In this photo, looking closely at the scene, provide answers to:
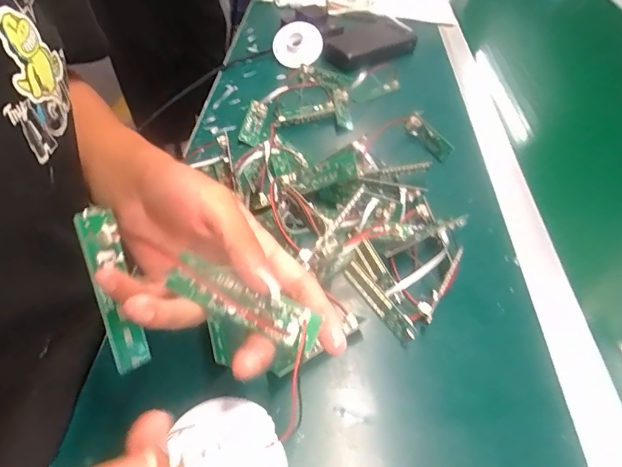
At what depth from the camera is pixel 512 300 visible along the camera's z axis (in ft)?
1.15

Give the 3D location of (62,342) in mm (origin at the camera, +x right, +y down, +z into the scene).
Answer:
(-159, 70, 264)

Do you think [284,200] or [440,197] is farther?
[440,197]

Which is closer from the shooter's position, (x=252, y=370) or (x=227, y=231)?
(x=252, y=370)

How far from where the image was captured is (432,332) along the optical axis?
33.4 centimetres

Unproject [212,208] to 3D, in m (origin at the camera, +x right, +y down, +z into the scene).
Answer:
(-0.052, -0.013, 0.219)

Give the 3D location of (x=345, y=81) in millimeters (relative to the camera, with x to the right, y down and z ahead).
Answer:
(46, -197, 536)

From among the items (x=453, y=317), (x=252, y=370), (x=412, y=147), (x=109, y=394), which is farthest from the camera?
(x=412, y=147)

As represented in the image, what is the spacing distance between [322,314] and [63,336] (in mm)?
174

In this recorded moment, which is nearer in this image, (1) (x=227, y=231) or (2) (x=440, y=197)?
(1) (x=227, y=231)

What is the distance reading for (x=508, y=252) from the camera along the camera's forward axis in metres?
0.38

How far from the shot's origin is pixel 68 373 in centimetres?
27.0

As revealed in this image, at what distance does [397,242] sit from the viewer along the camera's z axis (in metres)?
0.37

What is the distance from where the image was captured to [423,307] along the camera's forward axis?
330 millimetres

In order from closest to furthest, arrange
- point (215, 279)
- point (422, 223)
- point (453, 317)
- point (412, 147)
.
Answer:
point (215, 279) → point (453, 317) → point (422, 223) → point (412, 147)

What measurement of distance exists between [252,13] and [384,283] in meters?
0.63

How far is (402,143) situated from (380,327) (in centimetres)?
25.6

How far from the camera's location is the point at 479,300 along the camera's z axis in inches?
13.88

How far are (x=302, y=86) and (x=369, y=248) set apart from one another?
0.900 ft

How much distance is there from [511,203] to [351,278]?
0.22 metres

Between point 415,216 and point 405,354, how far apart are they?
5.29 inches

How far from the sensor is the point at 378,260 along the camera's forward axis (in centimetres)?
35.4

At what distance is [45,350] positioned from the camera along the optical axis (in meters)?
0.26
